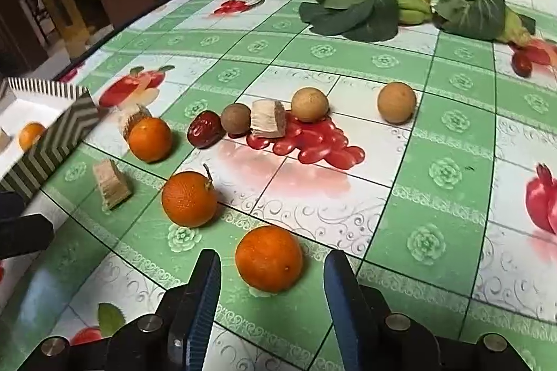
Were the red date swapped with the tan round fruit @ [309, 104], would the red date move toward the right side of the frame?
Answer: Yes.
If a tool sweeps the tan round fruit @ [309, 104] leftward in the camera image, does the tan round fruit @ [309, 104] get closer to the red date?
Answer: Yes.
